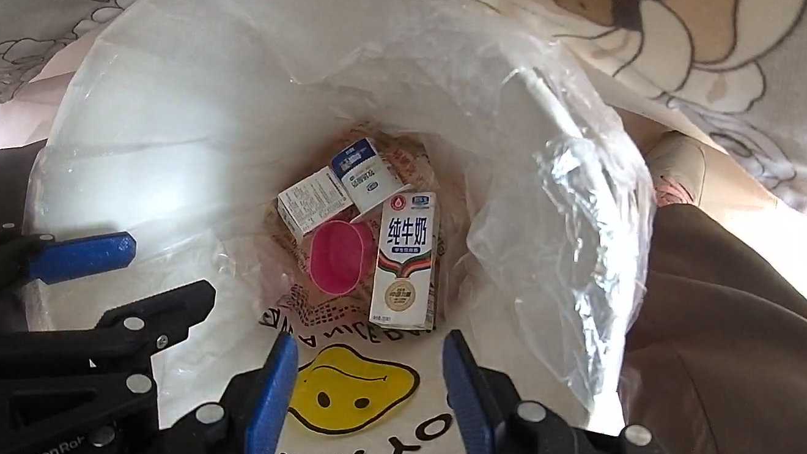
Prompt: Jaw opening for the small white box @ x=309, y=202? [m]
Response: Approximately 0.046 metres.

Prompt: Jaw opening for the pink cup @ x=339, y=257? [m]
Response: Approximately 0.065 metres.

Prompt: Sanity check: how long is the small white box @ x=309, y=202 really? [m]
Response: Around 0.066 metres, longest side.

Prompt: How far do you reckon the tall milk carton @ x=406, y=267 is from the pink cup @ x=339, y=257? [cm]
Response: It's about 6.6 centimetres.

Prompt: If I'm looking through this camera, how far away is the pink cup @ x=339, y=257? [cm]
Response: 35.0 centimetres, roughly.

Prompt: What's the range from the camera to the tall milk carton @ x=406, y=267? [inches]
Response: Its depth is about 12.7 inches.

